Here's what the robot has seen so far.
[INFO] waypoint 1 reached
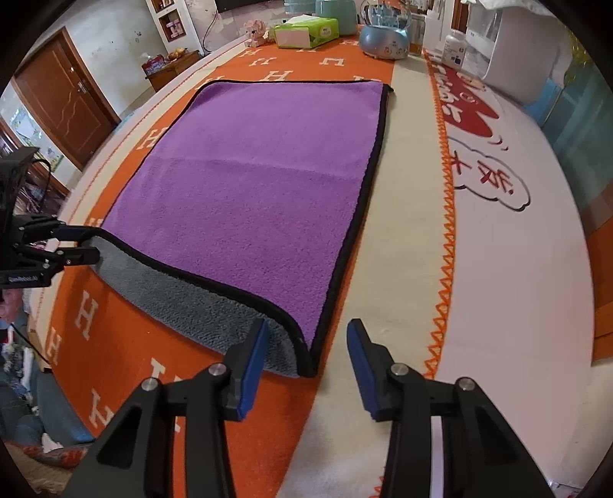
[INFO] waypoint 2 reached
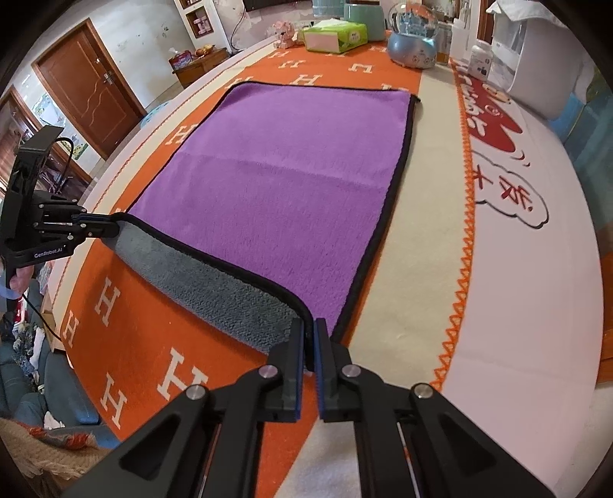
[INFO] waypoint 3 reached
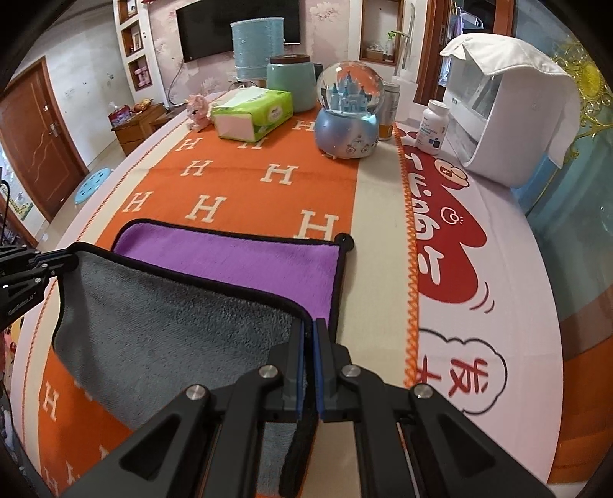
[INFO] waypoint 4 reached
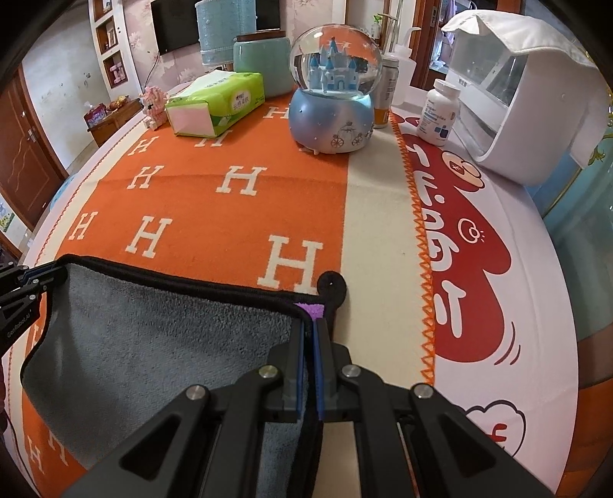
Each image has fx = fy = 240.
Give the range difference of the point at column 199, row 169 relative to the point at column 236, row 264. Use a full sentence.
Seen from the camera, the point at column 199, row 169 lies further off than the point at column 236, row 264 by about 6.3cm.
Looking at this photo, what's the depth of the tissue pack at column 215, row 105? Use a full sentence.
The image puts the tissue pack at column 215, row 105 at a depth of 23.9cm.
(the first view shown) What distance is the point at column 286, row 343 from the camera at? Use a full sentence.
The estimated depth of the point at column 286, row 343 from the camera is 12.5cm.
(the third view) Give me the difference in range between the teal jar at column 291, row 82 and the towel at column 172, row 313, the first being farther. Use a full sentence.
Measured from the camera, the teal jar at column 291, row 82 sits behind the towel at column 172, row 313 by 19.9cm.
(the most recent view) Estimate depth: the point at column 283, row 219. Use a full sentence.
Measured from the camera, the point at column 283, row 219 is 20.0cm away.
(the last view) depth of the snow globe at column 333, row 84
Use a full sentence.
The z-distance from the camera to the snow globe at column 333, row 84 is 18.8cm.
